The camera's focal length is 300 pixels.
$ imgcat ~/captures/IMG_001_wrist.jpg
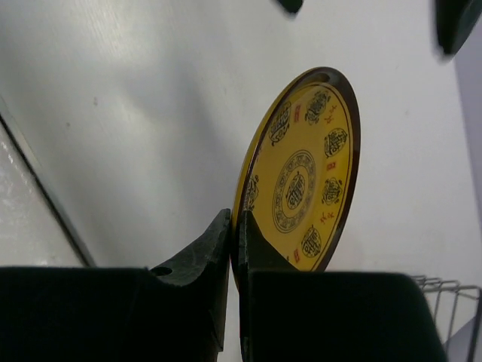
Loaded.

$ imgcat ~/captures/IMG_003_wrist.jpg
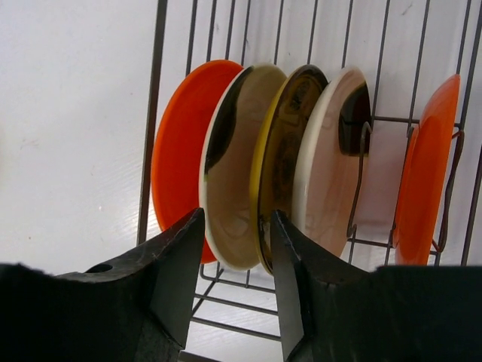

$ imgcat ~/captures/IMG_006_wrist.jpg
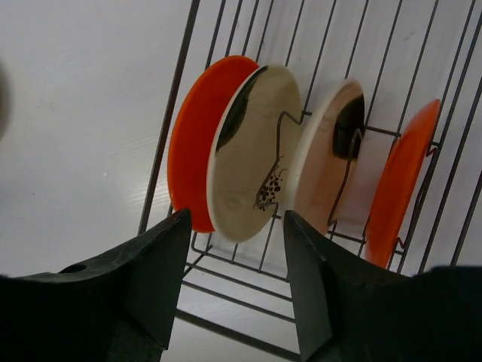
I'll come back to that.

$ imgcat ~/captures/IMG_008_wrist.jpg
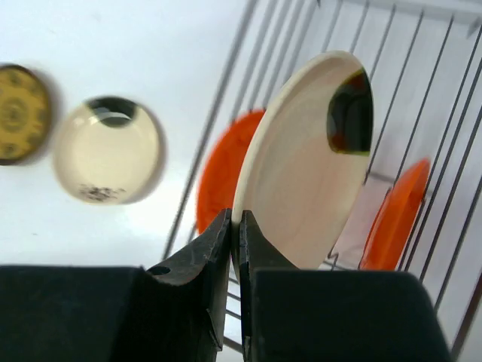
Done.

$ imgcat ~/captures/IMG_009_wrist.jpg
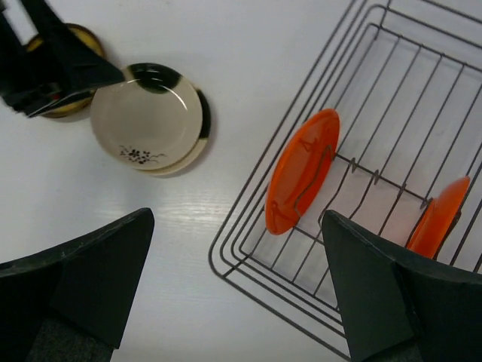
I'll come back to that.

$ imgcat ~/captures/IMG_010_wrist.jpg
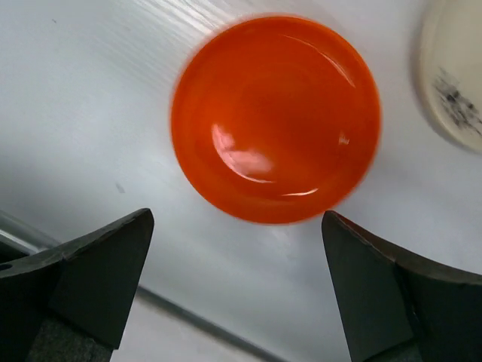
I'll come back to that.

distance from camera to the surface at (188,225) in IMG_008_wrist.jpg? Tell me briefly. Looks like 39.4 cm.
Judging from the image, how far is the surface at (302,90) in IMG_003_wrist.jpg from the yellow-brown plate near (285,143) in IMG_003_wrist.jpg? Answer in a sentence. It comes to 3.9 cm.
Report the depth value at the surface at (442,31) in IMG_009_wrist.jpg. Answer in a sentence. It's roughly 41.2 cm from the lens.
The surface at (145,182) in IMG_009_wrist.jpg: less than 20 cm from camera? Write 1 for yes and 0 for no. 0
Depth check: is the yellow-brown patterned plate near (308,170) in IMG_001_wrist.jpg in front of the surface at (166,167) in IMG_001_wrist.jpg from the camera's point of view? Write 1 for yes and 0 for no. 1
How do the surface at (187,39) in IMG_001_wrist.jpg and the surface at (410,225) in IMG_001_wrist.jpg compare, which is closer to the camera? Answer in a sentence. The surface at (187,39) in IMG_001_wrist.jpg is in front.
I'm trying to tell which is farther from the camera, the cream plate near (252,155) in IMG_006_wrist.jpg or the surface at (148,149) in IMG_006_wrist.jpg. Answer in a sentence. That would be the surface at (148,149) in IMG_006_wrist.jpg.
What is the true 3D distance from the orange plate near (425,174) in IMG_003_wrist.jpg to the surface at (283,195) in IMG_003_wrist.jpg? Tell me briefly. Somewhere around 7.3 cm.
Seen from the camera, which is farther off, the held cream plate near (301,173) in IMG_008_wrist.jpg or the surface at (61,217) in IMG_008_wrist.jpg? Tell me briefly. The surface at (61,217) in IMG_008_wrist.jpg.
